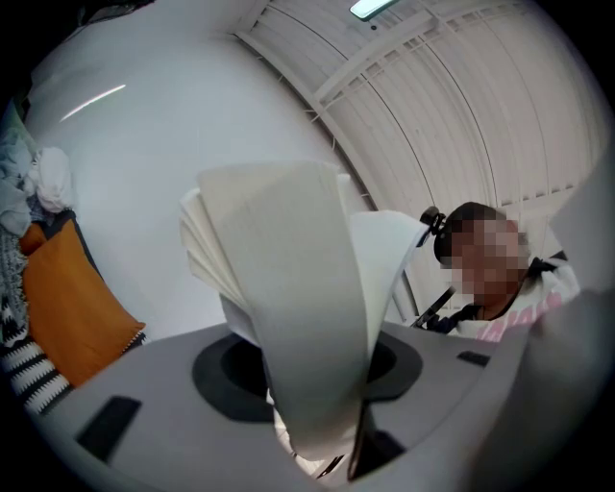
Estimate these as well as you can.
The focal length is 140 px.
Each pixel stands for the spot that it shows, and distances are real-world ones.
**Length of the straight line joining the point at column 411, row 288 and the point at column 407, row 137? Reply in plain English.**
The straight-line distance between the point at column 411, row 288 and the point at column 407, row 137 is 145.6 cm.

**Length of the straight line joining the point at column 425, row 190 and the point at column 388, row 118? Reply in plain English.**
The straight-line distance between the point at column 425, row 190 and the point at column 388, row 118 is 66.5 cm.

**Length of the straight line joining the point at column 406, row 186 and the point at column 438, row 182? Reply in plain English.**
The straight-line distance between the point at column 406, row 186 and the point at column 438, row 182 is 51.9 cm.

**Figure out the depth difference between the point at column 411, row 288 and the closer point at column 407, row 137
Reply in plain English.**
The camera's distance to the point at column 411, row 288 is greater than its distance to the point at column 407, row 137 by 57.5 cm.

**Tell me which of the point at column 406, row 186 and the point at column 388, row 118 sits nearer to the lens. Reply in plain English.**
For the point at column 406, row 186 versus the point at column 388, row 118, closer to the camera is the point at column 388, row 118.

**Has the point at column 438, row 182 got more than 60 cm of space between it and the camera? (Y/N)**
Y

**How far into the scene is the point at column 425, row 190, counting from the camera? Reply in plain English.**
Measured from the camera, the point at column 425, row 190 is 100.9 cm away.

